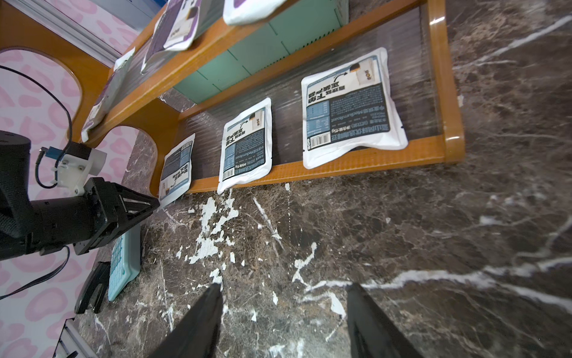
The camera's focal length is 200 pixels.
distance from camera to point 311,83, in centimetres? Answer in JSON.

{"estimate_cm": 25}

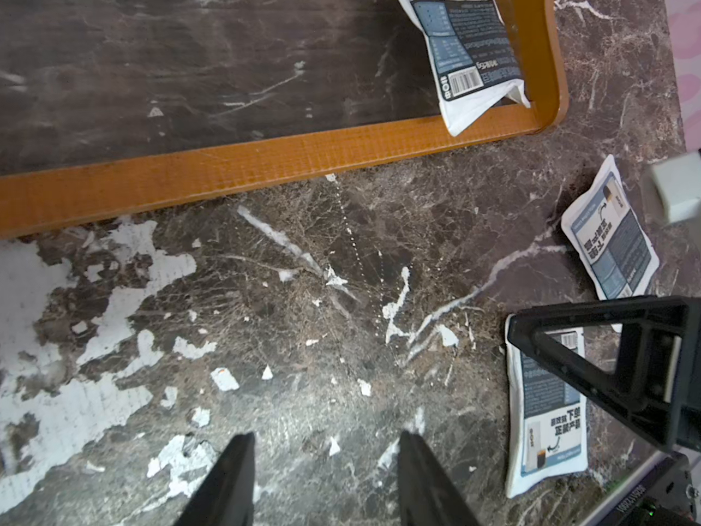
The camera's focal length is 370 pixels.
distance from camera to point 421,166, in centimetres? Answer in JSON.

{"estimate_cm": 25}

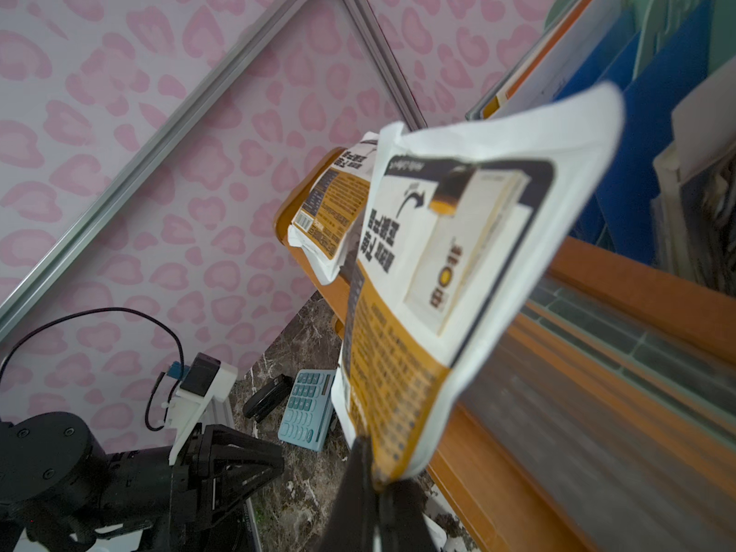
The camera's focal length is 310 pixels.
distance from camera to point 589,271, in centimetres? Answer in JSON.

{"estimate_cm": 13}

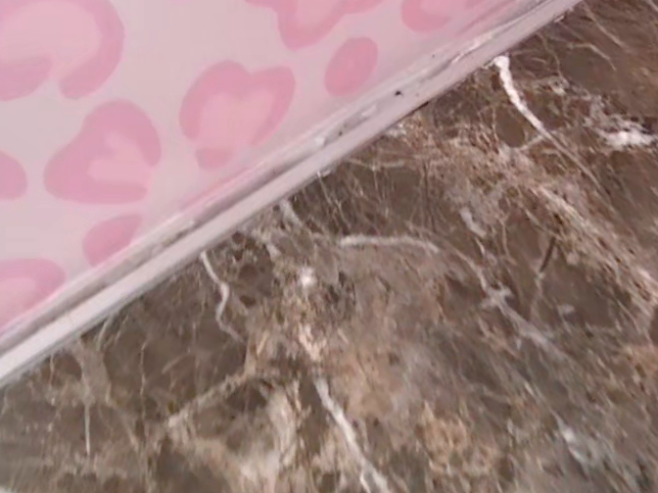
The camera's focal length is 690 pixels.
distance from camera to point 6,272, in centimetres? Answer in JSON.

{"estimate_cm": 32}

